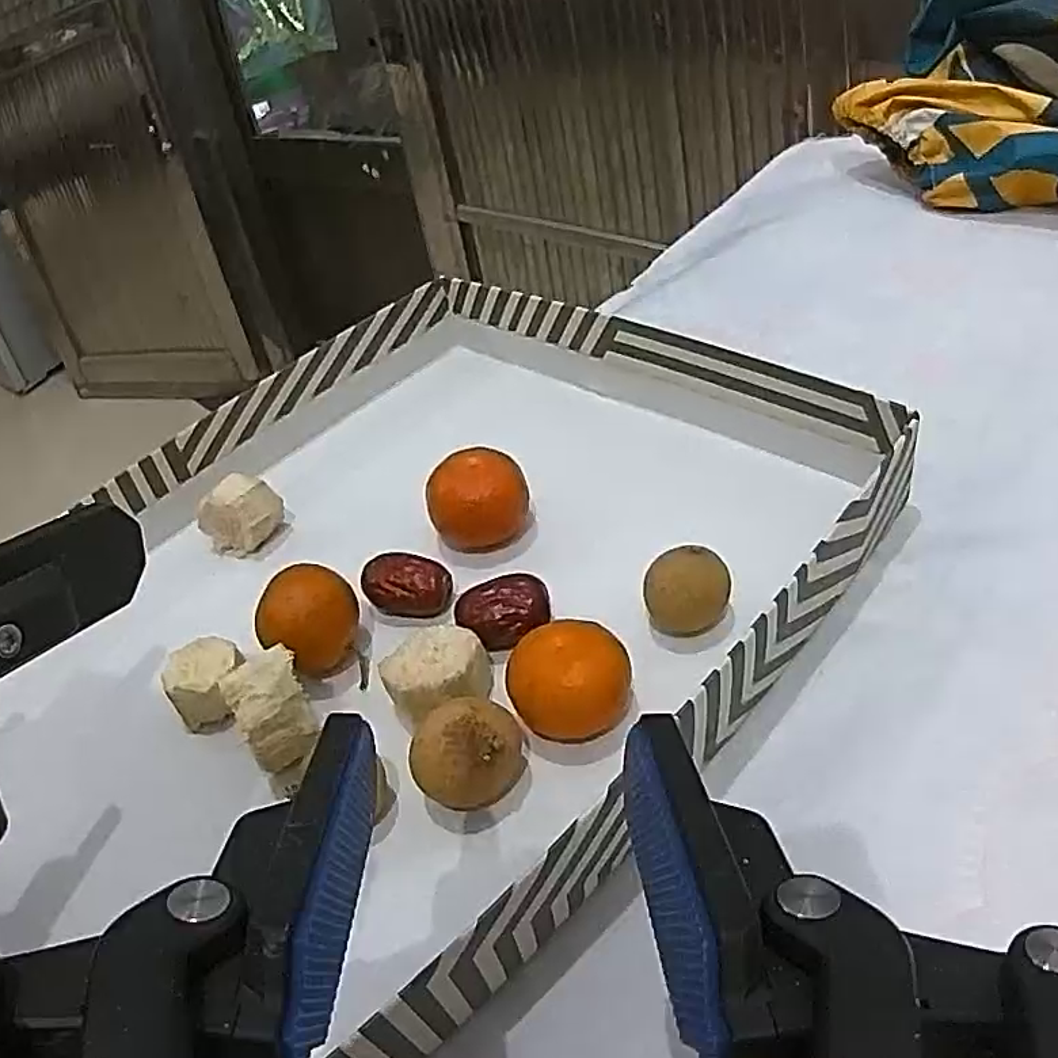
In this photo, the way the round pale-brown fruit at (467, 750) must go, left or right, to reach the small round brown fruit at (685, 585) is right.
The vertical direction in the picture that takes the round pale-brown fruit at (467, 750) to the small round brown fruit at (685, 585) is up.
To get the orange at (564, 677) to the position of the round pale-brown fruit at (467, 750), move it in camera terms 24 millimeters left, 17 millimeters down and 6 millimeters back.
